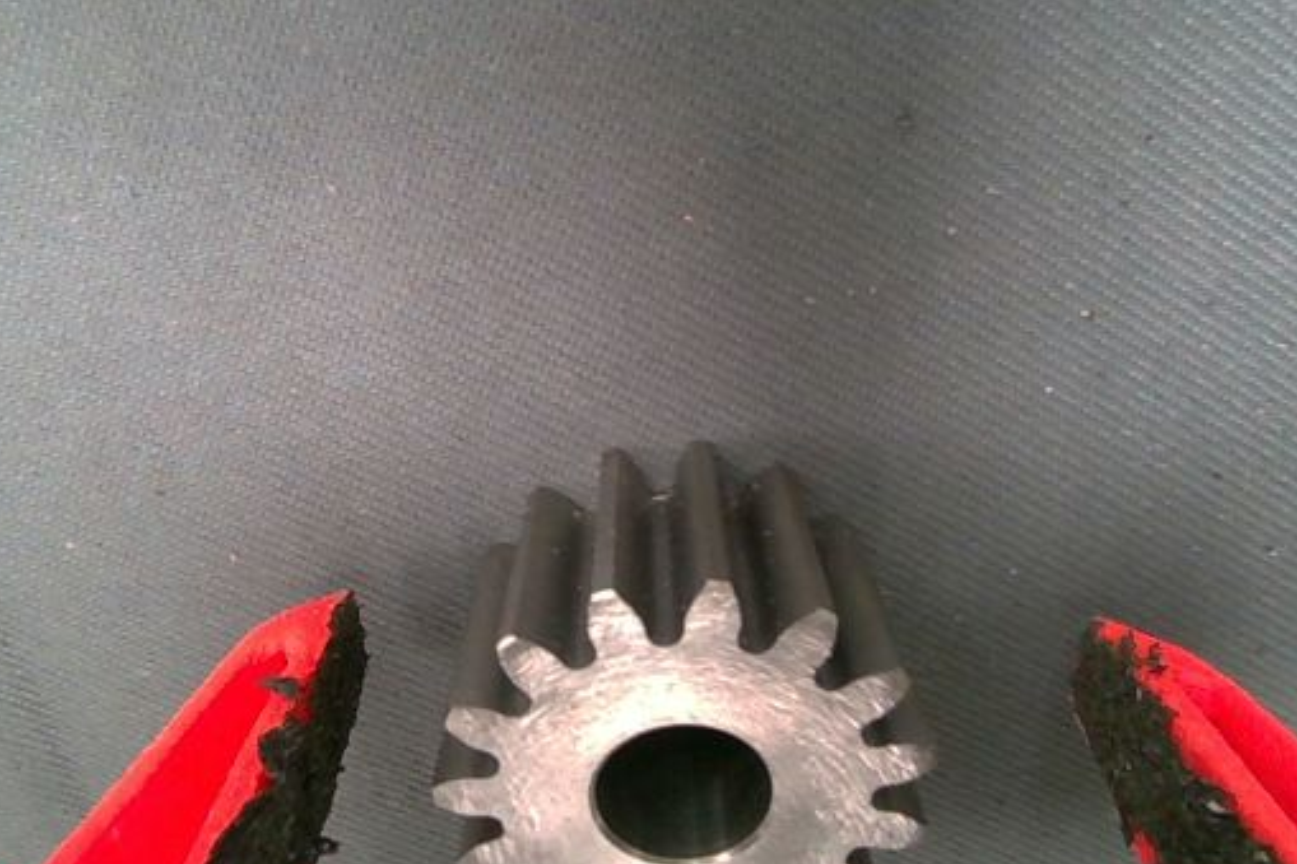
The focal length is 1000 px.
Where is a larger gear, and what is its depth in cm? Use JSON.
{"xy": [681, 748], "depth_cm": 9.3}
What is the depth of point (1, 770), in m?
0.118
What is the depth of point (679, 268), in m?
0.092
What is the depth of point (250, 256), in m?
0.092
